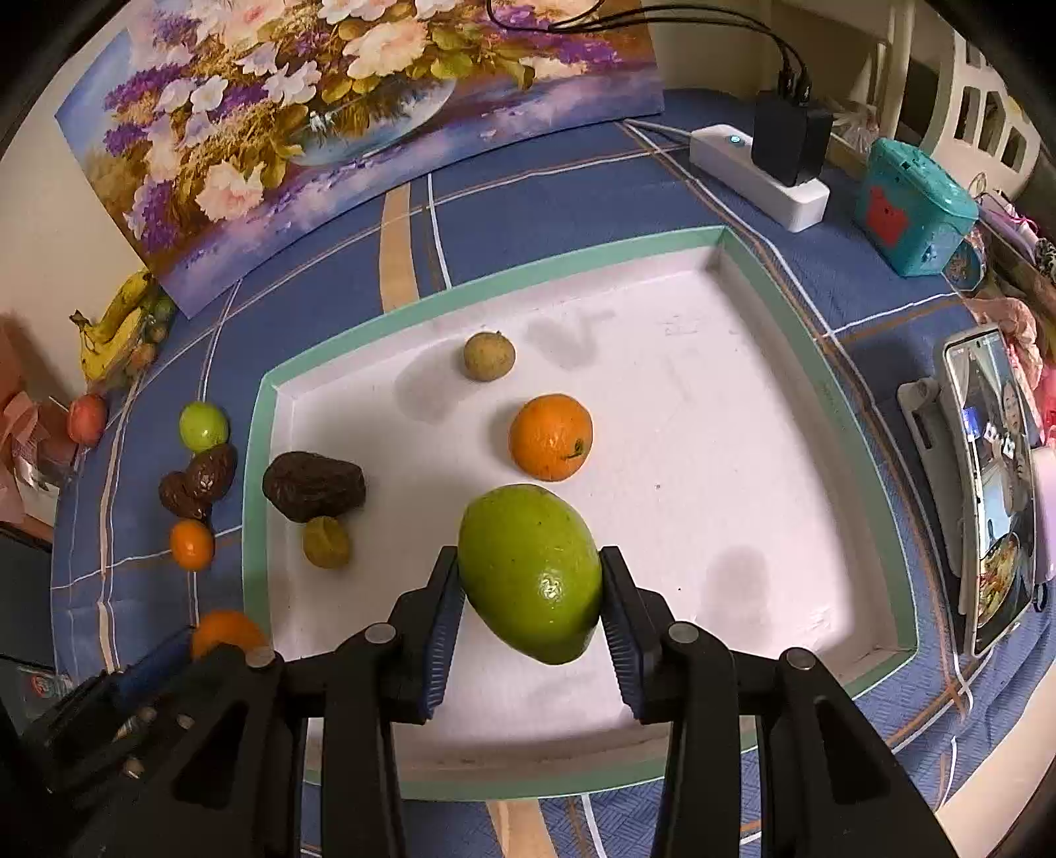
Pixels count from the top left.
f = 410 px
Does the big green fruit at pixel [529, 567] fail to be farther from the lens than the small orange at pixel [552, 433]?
yes
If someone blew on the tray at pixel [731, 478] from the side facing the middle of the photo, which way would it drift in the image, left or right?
right
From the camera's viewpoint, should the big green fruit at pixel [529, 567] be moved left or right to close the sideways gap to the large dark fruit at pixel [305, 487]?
left
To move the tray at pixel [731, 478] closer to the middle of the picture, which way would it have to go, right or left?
left
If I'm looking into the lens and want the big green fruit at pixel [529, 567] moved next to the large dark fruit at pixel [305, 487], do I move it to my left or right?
right
